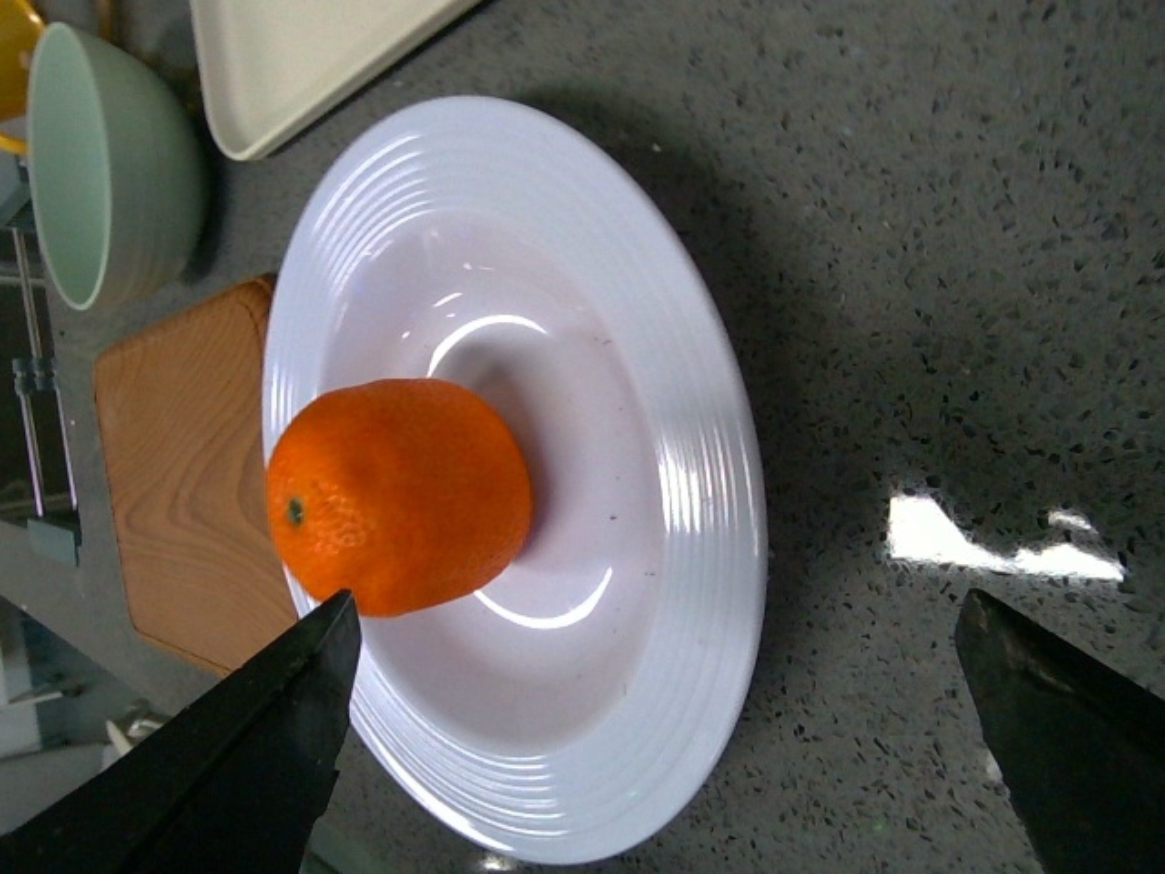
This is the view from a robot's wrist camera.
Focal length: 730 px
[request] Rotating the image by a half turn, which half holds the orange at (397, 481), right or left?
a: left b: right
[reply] b
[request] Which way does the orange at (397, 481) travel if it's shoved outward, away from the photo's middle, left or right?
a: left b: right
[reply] a
